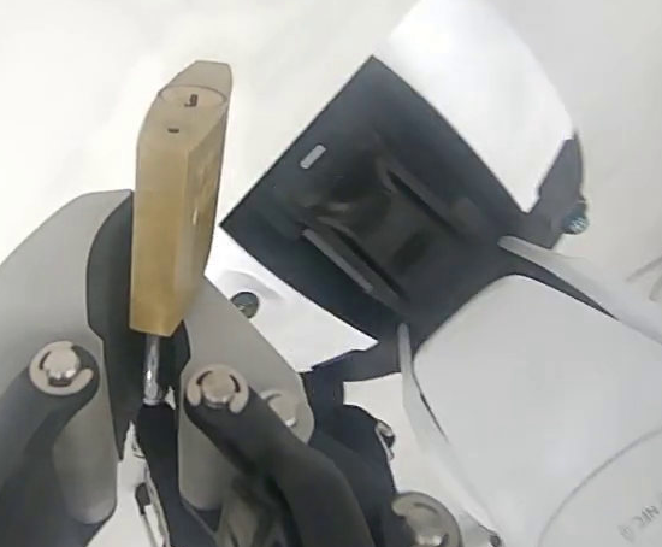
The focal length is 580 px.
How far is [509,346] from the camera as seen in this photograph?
0.562 metres

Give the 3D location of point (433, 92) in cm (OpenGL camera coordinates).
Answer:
(12.9, 23.2, -78.9)

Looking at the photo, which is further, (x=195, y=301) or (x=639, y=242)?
(x=639, y=242)

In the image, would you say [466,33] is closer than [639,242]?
Yes

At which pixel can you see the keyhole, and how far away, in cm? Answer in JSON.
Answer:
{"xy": [191, 99], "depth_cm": 9.4}

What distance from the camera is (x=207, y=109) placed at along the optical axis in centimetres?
9.3

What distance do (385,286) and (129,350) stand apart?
904mm

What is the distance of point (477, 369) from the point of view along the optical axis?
1.876 ft

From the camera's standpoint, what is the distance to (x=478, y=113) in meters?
0.840

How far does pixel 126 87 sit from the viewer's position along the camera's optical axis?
0.892 feet

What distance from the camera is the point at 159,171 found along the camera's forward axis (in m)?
0.084

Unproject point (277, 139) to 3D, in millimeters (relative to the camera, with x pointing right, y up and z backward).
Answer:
(-31, 80, -349)

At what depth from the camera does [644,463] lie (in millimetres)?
454

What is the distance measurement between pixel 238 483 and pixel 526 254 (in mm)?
749

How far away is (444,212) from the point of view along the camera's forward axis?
3.069 feet

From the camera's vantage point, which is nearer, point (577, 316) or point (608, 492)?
point (608, 492)

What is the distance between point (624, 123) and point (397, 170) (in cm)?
93.0

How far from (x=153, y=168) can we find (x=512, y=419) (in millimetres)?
495
